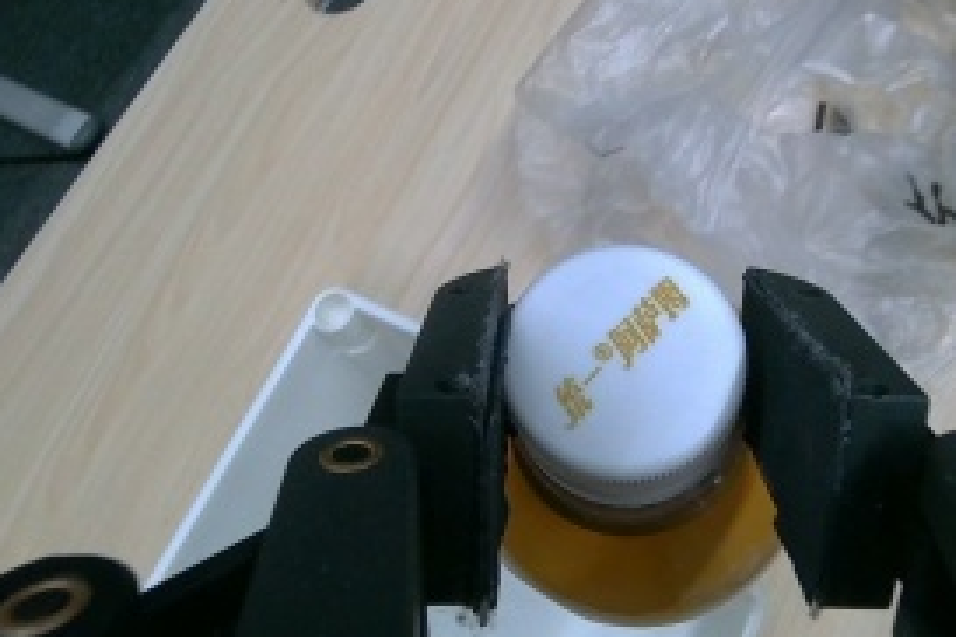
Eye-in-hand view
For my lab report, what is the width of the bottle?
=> Approx. 2.6 centimeters.
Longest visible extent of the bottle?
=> Approx. 4.8 centimeters.
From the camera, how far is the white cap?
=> Approx. 9.0 centimeters.
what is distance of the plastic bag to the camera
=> Approx. 36.4 centimeters.
